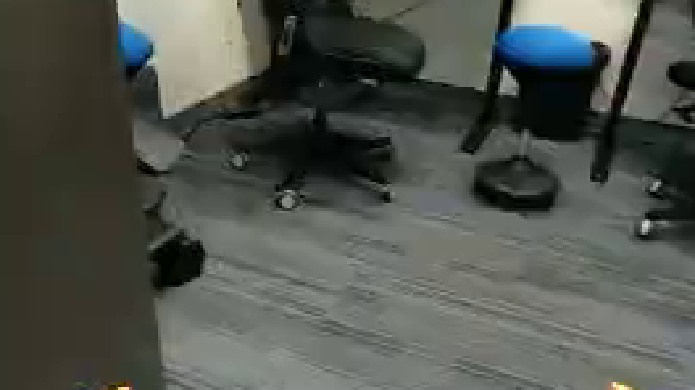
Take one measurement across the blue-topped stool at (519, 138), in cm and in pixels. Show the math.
Real span ~ 62.8 cm
Edge pixels: (496, 204), (561, 26)
Span in pixels = sqrt((561 - 496)**2 + (204 - 26)**2) = 189 px
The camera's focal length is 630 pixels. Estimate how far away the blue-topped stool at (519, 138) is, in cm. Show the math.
Distance = focal length * real span / span in pixels = 630 * 62.8 / 189 = 209.3 cm
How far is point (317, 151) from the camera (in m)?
2.568
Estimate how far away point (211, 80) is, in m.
2.852
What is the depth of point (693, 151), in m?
2.730
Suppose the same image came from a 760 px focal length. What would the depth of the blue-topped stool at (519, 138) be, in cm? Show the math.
Distance = focal length * real span / span in pixels = 760 * 62.8 / 189 = 252.5 cm
